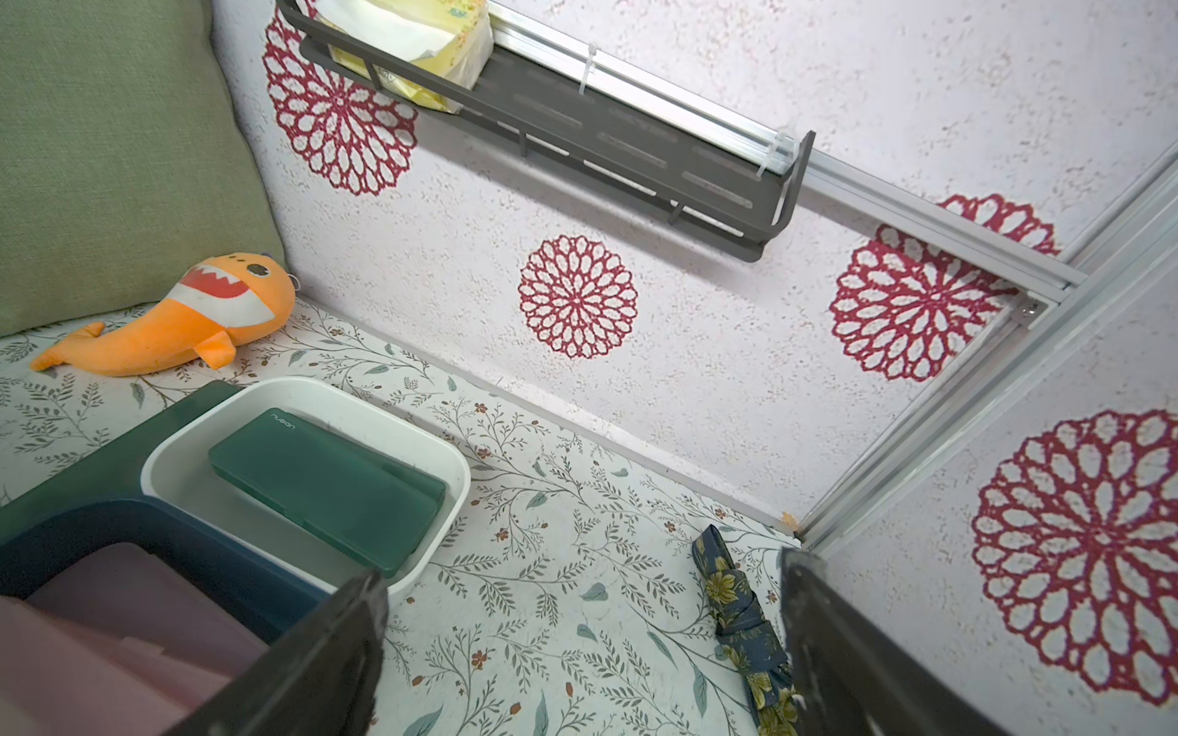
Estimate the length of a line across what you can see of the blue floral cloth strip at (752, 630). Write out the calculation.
Actual size ≈ 5.6 cm
Endpoints: (720, 644), (770, 623)
Size in pixels = √((770 − 720)² + (644 − 623)²) = 54 px
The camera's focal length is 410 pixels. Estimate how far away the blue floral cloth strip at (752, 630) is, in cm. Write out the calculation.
Distance from the camera = focal length × actual size ÷ size in pixels = 410 × 5.6 ÷ 54 = 42.5 cm
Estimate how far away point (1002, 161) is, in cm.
38.5
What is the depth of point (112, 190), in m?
0.439
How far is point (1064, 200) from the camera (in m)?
0.387
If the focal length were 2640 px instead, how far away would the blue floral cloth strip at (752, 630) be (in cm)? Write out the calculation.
Distance from the camera = focal length × actual size ÷ size in pixels = 2640 × 5.6 ÷ 54 = 273.8 cm
